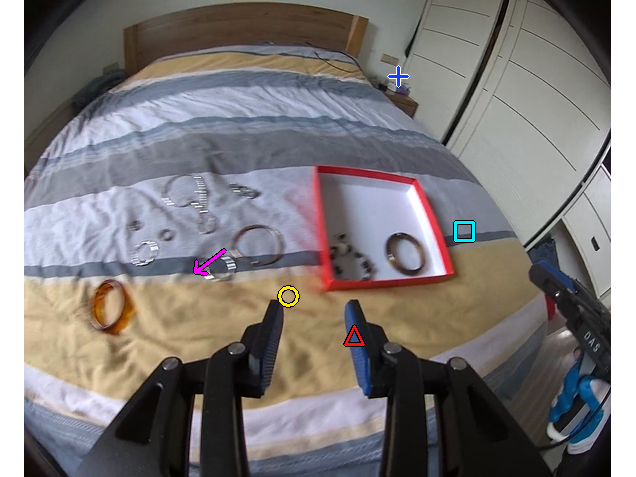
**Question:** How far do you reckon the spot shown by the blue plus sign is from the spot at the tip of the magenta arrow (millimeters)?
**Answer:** 2226

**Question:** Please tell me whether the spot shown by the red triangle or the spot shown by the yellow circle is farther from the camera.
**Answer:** spot shown by the yellow circle

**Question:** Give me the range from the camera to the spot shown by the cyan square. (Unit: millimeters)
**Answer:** 399

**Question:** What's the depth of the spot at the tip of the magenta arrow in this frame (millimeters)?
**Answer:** 260

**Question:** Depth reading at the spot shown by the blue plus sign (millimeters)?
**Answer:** 1518

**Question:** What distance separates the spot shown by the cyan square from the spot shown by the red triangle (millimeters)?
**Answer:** 433

